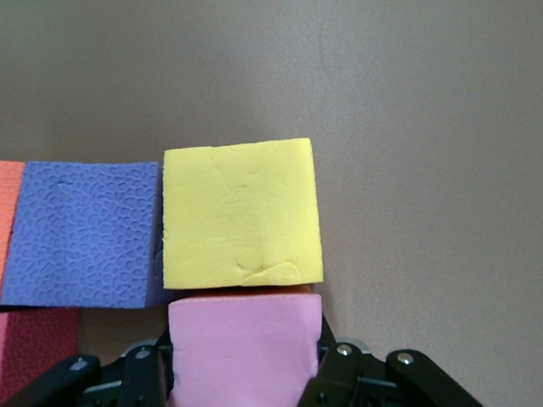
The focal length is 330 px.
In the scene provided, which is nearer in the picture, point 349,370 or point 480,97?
point 349,370

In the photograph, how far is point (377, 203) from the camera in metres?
0.192

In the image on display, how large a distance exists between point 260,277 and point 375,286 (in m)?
0.083

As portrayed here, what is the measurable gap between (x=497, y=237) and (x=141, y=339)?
0.683 ft

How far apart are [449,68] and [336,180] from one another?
4.15 inches

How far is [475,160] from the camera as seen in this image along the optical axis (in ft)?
0.638

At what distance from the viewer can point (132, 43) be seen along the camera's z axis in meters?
0.226

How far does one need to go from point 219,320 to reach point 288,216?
0.048 meters

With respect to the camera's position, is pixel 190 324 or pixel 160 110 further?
pixel 160 110

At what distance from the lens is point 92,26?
23.1 cm

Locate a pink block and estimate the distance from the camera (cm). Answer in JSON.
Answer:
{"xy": [244, 342], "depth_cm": 12.3}

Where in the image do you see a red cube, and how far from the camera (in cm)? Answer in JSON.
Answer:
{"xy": [34, 348], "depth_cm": 14.3}

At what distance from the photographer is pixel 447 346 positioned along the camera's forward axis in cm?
17.2

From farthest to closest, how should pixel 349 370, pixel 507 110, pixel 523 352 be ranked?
1. pixel 507 110
2. pixel 523 352
3. pixel 349 370

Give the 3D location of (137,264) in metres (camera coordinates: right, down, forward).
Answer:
(-0.054, 0.024, 0.129)

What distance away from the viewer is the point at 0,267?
5.16 inches

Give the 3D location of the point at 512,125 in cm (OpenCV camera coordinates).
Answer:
(14.6, -4.9, 19.8)

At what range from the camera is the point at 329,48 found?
0.216 meters

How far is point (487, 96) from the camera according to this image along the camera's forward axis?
203mm
